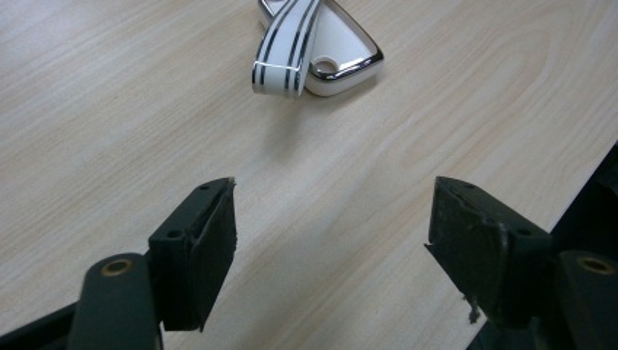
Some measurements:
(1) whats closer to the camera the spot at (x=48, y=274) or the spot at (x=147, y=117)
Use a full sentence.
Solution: Measured from the camera, the closer of the spot at (x=48, y=274) and the spot at (x=147, y=117) is the spot at (x=48, y=274).
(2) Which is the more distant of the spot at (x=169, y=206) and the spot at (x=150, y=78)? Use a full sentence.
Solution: Between the spot at (x=169, y=206) and the spot at (x=150, y=78), the object deeper in the scene is the spot at (x=150, y=78).
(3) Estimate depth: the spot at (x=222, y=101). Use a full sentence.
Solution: The distance from the camera to the spot at (x=222, y=101) is 15.2cm.
